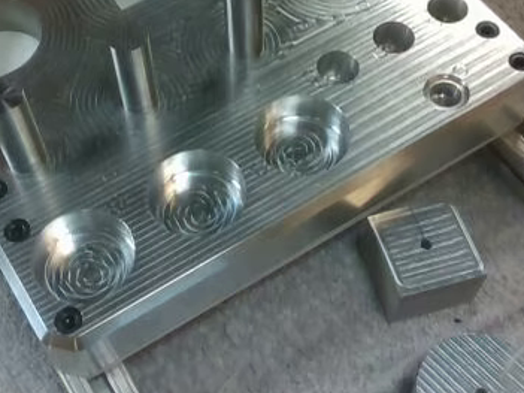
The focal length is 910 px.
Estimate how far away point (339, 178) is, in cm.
37.4
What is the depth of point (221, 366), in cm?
39.0
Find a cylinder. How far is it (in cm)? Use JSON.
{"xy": [8, 115], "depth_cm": 34.6}
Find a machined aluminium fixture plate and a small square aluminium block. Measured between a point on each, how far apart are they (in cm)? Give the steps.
Machined aluminium fixture plate: pixel (253, 63), depth ≈ 40.6 cm
Small square aluminium block: pixel (418, 251), depth ≈ 38.5 cm
Gap across the image ≈ 10.7 cm
Depth gap = 40.6 − 38.5 = 2.1 cm
Distance = √(gap across the image² + depth gap²) = √(10.7² + 2.1²) = 10.9 cm
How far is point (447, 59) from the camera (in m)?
0.403
